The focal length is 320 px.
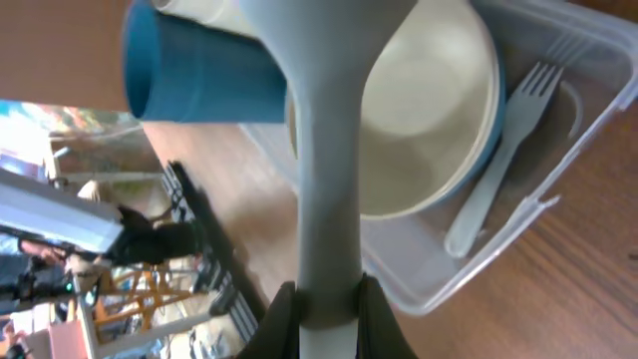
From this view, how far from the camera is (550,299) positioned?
0.764ft

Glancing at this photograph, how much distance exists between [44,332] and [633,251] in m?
1.794

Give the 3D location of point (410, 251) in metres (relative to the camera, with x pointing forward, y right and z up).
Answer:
(0.311, 0.091, -0.071)

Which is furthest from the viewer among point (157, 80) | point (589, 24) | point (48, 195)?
point (48, 195)

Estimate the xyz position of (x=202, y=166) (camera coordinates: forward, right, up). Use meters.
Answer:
(0.613, -0.215, 0.023)

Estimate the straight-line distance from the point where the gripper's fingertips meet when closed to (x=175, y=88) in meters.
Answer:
0.199

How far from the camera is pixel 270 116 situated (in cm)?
32.1

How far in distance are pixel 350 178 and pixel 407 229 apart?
25.1 cm

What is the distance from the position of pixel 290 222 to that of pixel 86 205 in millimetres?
283

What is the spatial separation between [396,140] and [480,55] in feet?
0.383

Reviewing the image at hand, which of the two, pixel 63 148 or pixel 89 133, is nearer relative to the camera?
pixel 63 148

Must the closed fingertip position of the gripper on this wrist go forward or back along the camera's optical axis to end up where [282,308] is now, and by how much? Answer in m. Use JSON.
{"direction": "back", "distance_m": 0.019}

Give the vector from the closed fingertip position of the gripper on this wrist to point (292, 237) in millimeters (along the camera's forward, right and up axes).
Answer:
(341, -31, -45)

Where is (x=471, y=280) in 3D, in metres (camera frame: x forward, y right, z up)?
(0.272, 0.131, -0.087)

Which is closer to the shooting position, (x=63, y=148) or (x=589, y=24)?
(x=589, y=24)

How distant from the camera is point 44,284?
1.352 metres

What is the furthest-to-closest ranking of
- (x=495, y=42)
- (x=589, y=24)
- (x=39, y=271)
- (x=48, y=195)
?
1. (x=39, y=271)
2. (x=48, y=195)
3. (x=495, y=42)
4. (x=589, y=24)

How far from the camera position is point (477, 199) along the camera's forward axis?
26.6 cm

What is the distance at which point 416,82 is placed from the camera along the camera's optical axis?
27.6cm

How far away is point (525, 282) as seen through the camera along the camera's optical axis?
244 mm

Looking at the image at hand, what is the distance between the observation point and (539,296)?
237mm

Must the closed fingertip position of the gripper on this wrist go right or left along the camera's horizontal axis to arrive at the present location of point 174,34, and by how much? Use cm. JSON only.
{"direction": "left", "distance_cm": 9.9}

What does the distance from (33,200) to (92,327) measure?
1318mm

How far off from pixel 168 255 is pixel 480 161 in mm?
496

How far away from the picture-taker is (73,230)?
432 mm

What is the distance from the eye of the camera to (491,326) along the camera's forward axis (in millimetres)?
261

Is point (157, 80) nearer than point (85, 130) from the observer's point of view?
Yes
